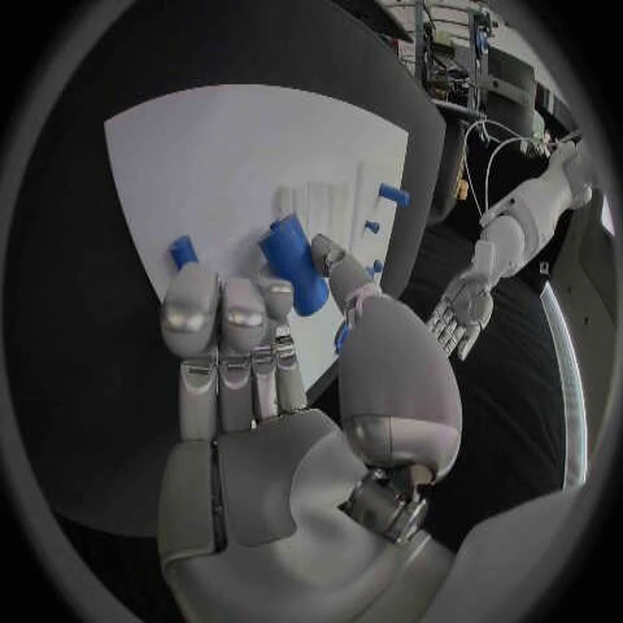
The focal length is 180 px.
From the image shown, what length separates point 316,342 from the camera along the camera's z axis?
0.287 metres

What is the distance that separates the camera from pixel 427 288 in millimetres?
1122

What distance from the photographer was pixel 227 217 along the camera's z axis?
0.114m

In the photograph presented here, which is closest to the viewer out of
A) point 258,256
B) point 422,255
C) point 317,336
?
point 258,256

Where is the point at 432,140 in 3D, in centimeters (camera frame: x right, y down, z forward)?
(34.5, -37.2, 31.3)

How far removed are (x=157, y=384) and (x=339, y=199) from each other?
25.0 centimetres

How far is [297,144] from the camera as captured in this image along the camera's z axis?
0.403 feet

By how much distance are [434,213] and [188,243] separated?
1.400m

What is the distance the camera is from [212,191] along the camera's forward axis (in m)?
0.098

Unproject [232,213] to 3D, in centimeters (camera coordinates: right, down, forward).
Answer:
(-5.6, -5.8, 11.5)

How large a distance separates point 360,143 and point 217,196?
171 millimetres

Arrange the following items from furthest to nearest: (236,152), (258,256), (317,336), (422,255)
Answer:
(422,255) → (317,336) → (258,256) → (236,152)

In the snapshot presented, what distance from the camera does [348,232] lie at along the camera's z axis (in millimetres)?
224

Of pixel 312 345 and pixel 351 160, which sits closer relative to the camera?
pixel 351 160

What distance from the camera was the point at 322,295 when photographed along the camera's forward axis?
0.141 m

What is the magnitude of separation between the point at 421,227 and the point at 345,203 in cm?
48.1

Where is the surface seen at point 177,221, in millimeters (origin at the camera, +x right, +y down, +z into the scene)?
(-86, -47, 90)

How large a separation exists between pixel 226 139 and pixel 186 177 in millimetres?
34

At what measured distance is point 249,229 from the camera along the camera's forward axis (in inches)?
5.15

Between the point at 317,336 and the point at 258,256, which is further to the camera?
the point at 317,336

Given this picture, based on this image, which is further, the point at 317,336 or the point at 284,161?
the point at 317,336

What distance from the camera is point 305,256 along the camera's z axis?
12.6 cm

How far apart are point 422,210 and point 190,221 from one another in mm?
603
